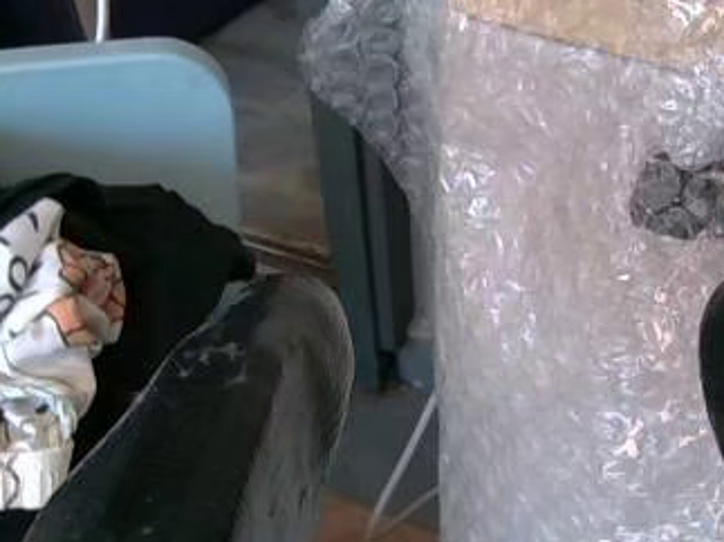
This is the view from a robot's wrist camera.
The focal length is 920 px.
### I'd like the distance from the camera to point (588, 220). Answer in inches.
It's roughly 7.4 in from the lens.

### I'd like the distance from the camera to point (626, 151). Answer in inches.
It's roughly 6.9 in from the lens.

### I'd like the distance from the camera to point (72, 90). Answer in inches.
It's roughly 18.7 in from the lens.

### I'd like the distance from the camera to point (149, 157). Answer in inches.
It's roughly 19.4 in from the lens.

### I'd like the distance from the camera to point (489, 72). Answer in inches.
It's roughly 7.5 in from the lens.

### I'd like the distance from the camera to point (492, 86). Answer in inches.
It's roughly 7.6 in from the lens.

